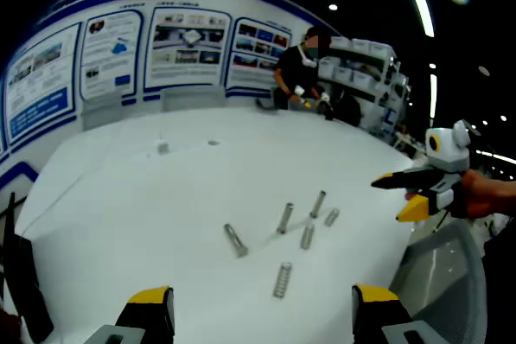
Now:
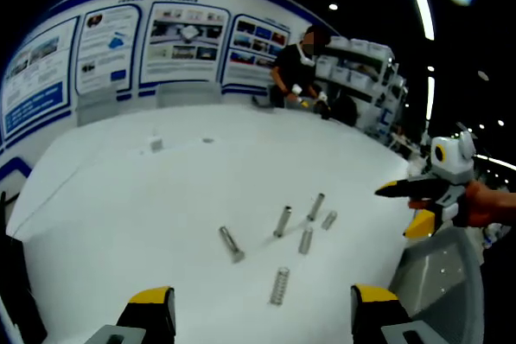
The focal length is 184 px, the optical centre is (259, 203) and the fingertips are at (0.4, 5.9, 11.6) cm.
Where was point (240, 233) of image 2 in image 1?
[244, 229]
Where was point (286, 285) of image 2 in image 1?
[289, 279]
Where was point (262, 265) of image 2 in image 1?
[265, 261]
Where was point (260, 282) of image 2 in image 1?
[263, 277]
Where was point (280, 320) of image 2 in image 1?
[283, 314]
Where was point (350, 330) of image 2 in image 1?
[351, 330]
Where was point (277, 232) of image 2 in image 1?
[280, 229]
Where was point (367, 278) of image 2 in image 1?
[369, 274]
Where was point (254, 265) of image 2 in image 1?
[258, 261]
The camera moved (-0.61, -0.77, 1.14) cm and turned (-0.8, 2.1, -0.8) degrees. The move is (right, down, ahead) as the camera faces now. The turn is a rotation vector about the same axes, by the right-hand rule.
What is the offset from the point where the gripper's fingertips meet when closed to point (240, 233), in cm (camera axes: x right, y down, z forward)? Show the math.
In image 1: (244, 229)
Lens distortion: small
Without the rotation = (244, 229) rotated by (0.8, -2.1, 0.8) degrees = (237, 226)
Parallax in y = 226 - 233 = -7 px, too small to triangulate
Depth: about 28.6 cm
Right of the camera: about -3.1 cm
Down from the camera: about 4.6 cm
From the fingertips = (right, down, depth) - fingertips = (-3.1, 4.6, 28.6) - (0.4, 5.9, 11.6) = (-3.5, -1.3, 17.0) cm
Would closing now pinch that exact spot? no
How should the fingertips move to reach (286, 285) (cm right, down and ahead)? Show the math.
In image 1: (289, 279)
Lens distortion: small
Without the rotation = (289, 279) rotated by (0.8, -2.1, 0.8) degrees = (281, 276)
Parallax in y = 276 - 285 = -9 px, too small to triangulate
Depth: about 22.9 cm
Right of the camera: about 3.6 cm
Down from the camera: about 11.0 cm
From the fingertips = (right, down, depth) - fingertips = (3.6, 11.0, 22.9) - (0.4, 5.9, 11.6) = (3.2, 5.1, 11.3) cm
Would closing now pinch that exact spot? no
